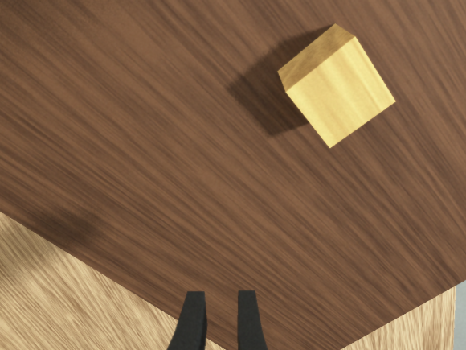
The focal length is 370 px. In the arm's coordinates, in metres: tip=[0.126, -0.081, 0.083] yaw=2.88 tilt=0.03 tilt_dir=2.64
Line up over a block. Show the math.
Block: at (335, 85)
Spot straight below the gripper: (226, 167)
Gap right in the image ≈ 0.056 m
Gap up in the image ≈ 0.066 m
Image right, in the arm's axes = (cos(yaw), sin(yaw)) = (cos(2.88), sin(2.88)) = (-0.966, 0.259)
Image up, in the arm's axes = (-sin(yaw), cos(yaw)) = (-0.259, -0.966)
Move = gap right · image right + gap up · image up = 0.056 · (-0.966, 0.259) + 0.066 · (-0.259, -0.966) = (-0.071, -0.049) m
Goal = tip + move = (0.126, -0.081) + (-0.071, -0.049) = (0.055, -0.130) m
Distance to move = √((-0.071)² + (-0.049)²) = 0.086 m
Lined up before moving (within 0.02 m)? 0.086 ≥ 0.02, so no
